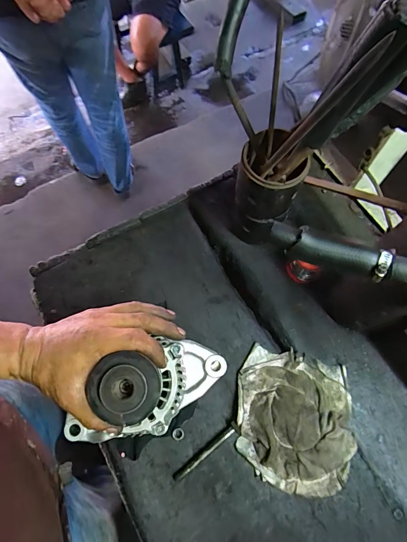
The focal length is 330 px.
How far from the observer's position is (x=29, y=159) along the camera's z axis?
166.6 cm

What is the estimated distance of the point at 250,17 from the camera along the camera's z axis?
194.9cm

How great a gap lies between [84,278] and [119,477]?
28.4 cm

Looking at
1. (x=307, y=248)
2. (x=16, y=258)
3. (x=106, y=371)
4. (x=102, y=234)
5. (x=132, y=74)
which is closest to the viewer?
(x=307, y=248)

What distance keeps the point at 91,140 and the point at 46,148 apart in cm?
68.2

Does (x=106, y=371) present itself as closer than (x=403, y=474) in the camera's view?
Yes

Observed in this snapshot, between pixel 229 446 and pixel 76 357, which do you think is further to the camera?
pixel 229 446

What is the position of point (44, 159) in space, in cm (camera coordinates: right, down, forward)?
(-80.8, -56.9, 167.8)

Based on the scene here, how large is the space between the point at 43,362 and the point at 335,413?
0.360 meters

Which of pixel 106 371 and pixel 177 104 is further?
pixel 177 104

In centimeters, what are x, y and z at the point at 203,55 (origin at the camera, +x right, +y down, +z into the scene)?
(0.1, -134.3, 206.1)

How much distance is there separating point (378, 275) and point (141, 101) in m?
1.881

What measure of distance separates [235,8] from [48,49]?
752 mm

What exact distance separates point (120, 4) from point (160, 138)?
1.987 feet

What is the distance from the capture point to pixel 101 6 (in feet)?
2.663

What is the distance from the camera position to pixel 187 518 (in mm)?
407

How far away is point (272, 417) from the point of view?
0.432 meters

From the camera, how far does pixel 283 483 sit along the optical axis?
407mm

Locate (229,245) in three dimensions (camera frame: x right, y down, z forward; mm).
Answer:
(42, -41, 536)

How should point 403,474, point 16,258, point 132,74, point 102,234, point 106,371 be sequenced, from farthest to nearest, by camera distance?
point 132,74 → point 16,258 → point 102,234 → point 403,474 → point 106,371

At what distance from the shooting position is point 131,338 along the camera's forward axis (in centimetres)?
32.7

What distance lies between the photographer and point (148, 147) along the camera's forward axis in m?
1.551

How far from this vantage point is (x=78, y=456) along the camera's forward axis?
1025mm
